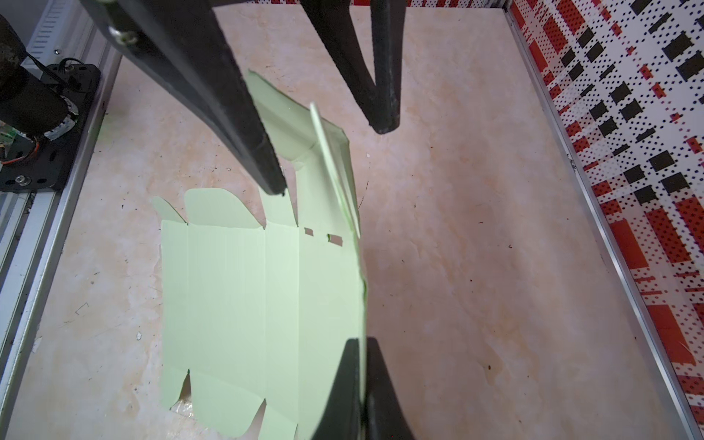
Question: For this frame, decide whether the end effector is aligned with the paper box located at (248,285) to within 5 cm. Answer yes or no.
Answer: No.

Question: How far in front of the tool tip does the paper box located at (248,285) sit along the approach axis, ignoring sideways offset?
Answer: Looks like 10.6 cm.

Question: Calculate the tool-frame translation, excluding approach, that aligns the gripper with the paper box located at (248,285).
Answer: You'd move 9.3 cm left and 6.1 cm down.

